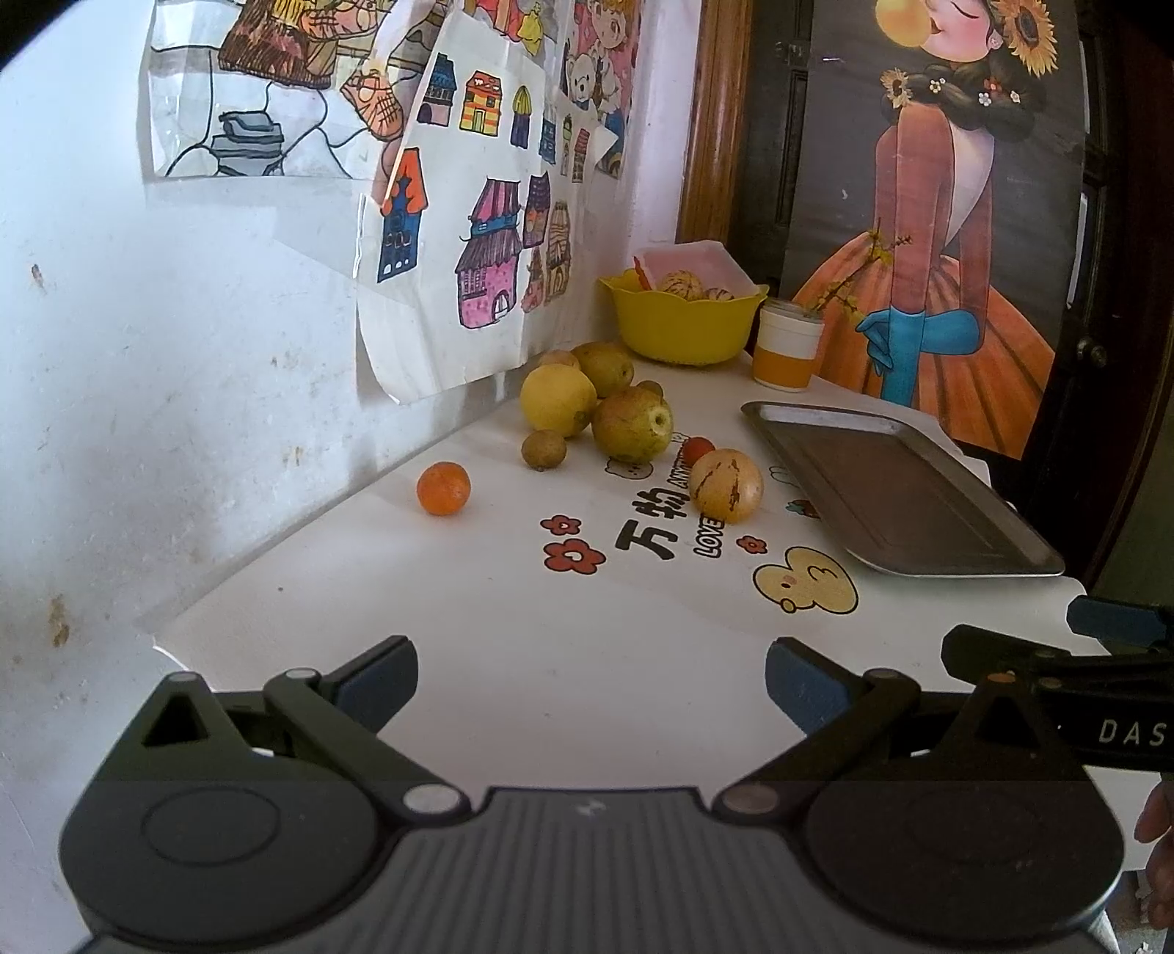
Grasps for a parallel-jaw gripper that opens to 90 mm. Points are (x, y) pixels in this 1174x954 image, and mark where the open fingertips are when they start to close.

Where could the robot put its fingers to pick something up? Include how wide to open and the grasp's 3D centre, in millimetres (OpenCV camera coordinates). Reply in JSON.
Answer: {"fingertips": [[396, 528], [487, 484]], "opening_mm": 69, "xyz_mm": [-79, -1, 288]}

